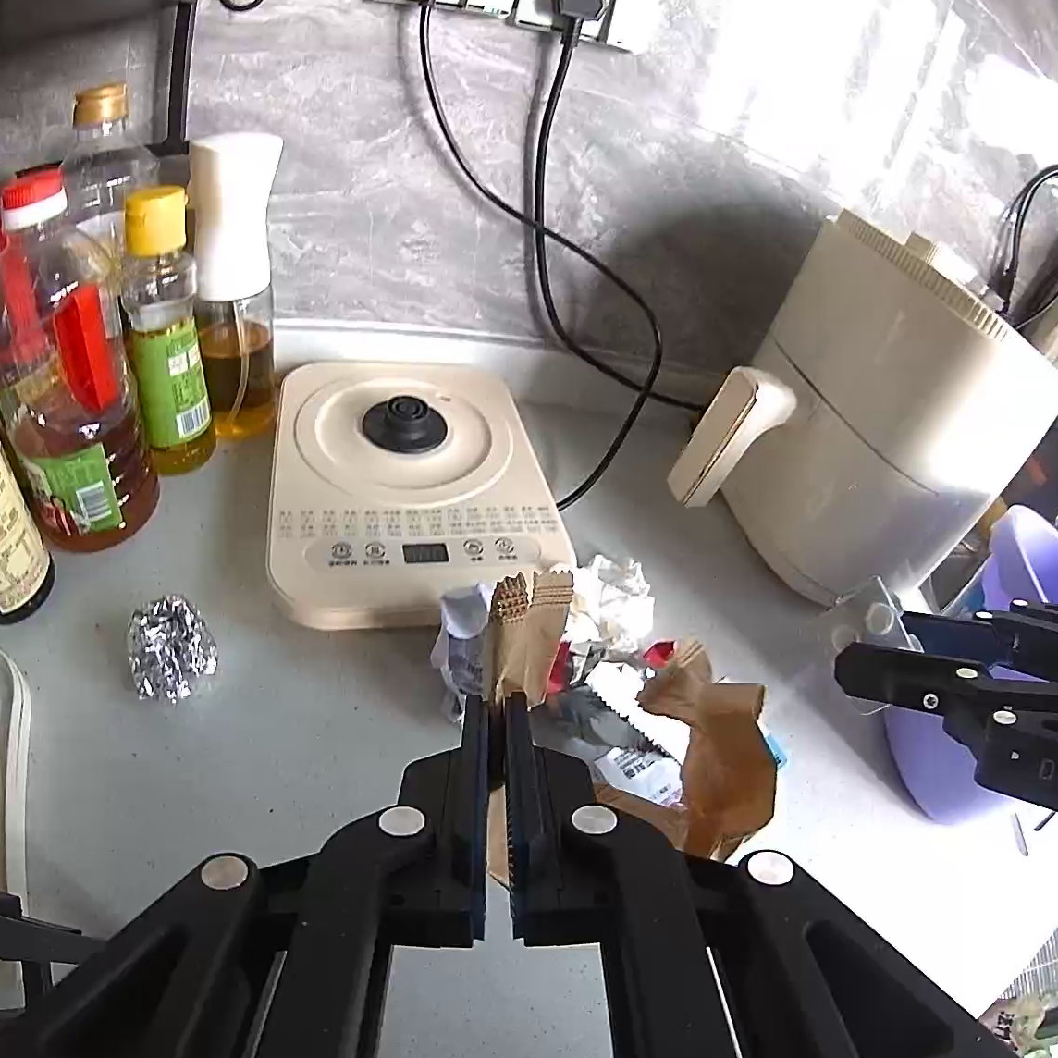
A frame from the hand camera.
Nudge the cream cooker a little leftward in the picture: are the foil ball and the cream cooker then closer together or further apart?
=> closer together
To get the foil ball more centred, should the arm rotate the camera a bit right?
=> no
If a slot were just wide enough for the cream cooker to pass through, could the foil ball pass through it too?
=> yes
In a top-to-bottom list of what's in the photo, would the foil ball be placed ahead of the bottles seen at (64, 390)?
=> no
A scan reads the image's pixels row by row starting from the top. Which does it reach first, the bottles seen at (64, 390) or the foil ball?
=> the bottles
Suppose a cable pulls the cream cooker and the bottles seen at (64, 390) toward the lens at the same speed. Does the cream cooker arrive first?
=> no
